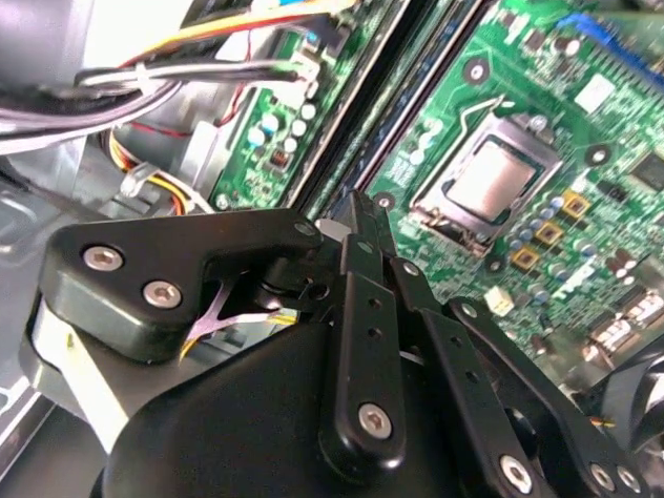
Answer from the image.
Q1. Say the depth of the spot at x=366, y=471. Report lengths in millimeters. No need to be exact. Use a full sentence.
A1. The picture puts the spot at x=366, y=471 at a depth of 61 mm.

Q2. Find the distance between the spot at x=17, y=289 and the camera. Report lengths in millimeters. No need to be exact. Use a full sentence.
A2. The spot at x=17, y=289 has a depth from the camera of 133 mm.

Q3. How far away does the spot at x=304, y=133 sit from the point where this was shot? Report lengths in millimeters. No need to be exact. Use a full sentence.
A3. In camera coordinates, the spot at x=304, y=133 has a depth of 195 mm.

Q4. Work out how far the spot at x=286, y=291 is from the camera's viewpoint. Report lengths in millimeters. No need to be exact. Use a full sentence.
A4. The scene depth at the spot at x=286, y=291 is 113 mm.

Q5. How far is the spot at x=630, y=412 from me, looking through this camera? Report lengths in millimeters. No need to be exact. Use a full sentence.
A5. The distance between the lens and the spot at x=630, y=412 is 192 mm.

Q6. please estimate depth for the spot at x=526, y=37
Report lengths in millimeters. No need to be exact. Use a full sentence.
A6. Seen from the camera, the spot at x=526, y=37 lies at a depth of 175 mm.

Q7. Give me the range from the camera to the spot at x=543, y=270. Report lengths in millimeters. No need to be exact. Use a full sentence.
A7. The distance from the camera to the spot at x=543, y=270 comes out to 236 mm.

Q8. How far would I have to move to get from the spot at x=366, y=471 to the spot at x=304, y=133 in a straight line? Report lengths in millimeters. No need to be exact. Use a full sentence.
A8. Measured point to point, the spot at x=366, y=471 and the spot at x=304, y=133 are 160 mm apart.

